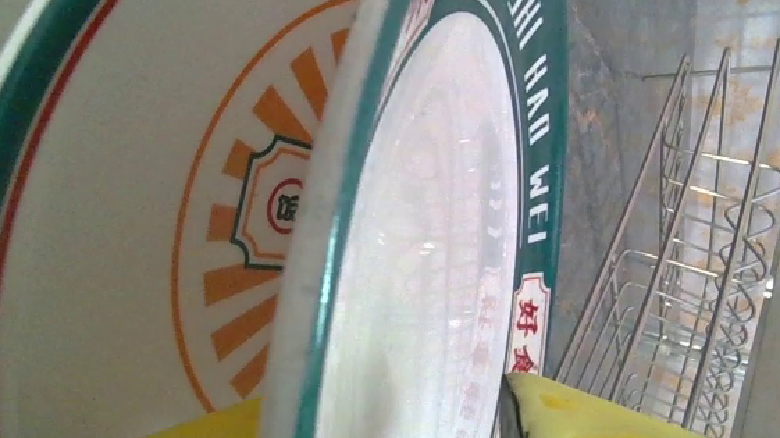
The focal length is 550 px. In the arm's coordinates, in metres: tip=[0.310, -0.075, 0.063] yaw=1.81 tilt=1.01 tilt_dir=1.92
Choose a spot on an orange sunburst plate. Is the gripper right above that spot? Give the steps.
Orange sunburst plate: at (145, 200)
Spot straight below the gripper: (269, 337)
Offset right in the image ≈ -0.020 m
Offset up in the image ≈ 0.037 m
Image right, in the arm's axes = (cos(yaw), sin(yaw)) = (cos(1.81), sin(1.81)) = (-0.237, 0.972)
Image up, in the arm's axes = (-sin(yaw), cos(yaw)) = (-0.972, -0.237)
Move = offset right × image right + offset up × image up = -0.020 × (-0.237, 0.972) + 0.037 × (-0.972, -0.237) = (-0.031, -0.028) m
Target = tip + move = (0.310, -0.075) + (-0.031, -0.028) = (0.279, -0.103) m
Distance to move = √((-0.031)² + (-0.028)²) = 0.042 m
Lined up (within 0.02 m)? 0.042 ≥ 0.02, so no
